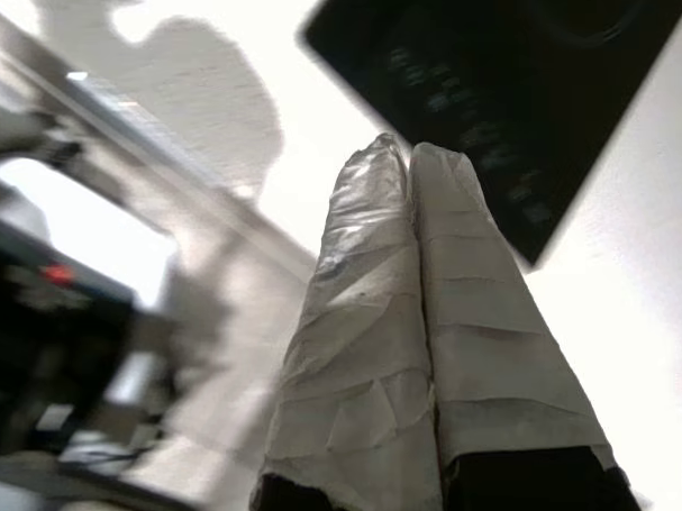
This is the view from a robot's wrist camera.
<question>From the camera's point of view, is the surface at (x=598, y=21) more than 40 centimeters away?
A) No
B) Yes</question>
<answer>B</answer>
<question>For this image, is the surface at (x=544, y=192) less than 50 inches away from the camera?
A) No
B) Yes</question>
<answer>B</answer>
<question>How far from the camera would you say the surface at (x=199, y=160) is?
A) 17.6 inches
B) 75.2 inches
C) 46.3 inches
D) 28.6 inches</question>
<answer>A</answer>
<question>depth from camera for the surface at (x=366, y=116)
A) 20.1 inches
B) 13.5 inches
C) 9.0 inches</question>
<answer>A</answer>
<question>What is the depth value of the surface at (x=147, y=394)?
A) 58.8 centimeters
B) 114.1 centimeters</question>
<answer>B</answer>
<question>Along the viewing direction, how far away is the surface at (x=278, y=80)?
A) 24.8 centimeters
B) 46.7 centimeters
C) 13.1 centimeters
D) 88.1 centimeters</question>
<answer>B</answer>
